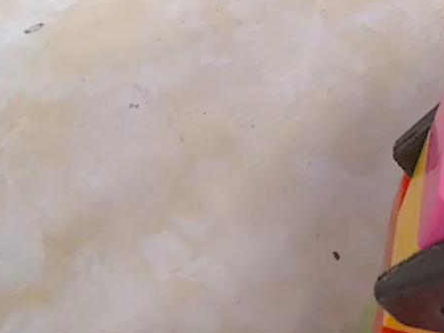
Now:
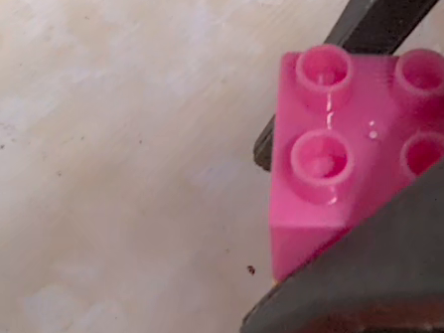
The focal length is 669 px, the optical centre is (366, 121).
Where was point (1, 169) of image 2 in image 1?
[134, 125]
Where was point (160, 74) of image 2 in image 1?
[275, 71]
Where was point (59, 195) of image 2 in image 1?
[180, 157]
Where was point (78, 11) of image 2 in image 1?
[211, 4]
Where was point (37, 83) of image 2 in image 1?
[170, 59]
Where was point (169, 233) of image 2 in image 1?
[269, 209]
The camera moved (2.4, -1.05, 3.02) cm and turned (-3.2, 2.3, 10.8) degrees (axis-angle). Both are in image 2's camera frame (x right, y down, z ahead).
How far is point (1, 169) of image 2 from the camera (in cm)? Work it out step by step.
Match in image 1: (134, 125)
Lens distortion: small
Corrected for the turn = (134, 125) rotated by (3.2, -2.3, -10.8) degrees = (105, 134)
Parallax in x = 105 - 1 = 104 px
Pixels from centre = 105 - 366 = -261 px
Depth = (focal length × move right - pixels from centre × move ahead) / parallax = (669 × 2.4 - (-261) × 3.02) / 104 = (1605.6 - (-788.22)) / 104 = 2393.82 / 104 = 23.0 cm
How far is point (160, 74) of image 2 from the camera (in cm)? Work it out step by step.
Match in image 1: (275, 71)
Lens distortion: small
Corrected for the turn = (275, 71) rotated by (3.2, -2.3, -10.8) degrees = (236, 54)
Parallax in x = 236 - 160 = 76 px
Pixels from centre = 236 - 366 = -130 px
Depth = (focal length × move right - pixels from centre × move ahead) / parallax = (669 × 2.4 - (-130) × 3.02) / 76 = (1605.6 - (-392.6)) / 76 = 1998.2 / 76 = 26.3 cm
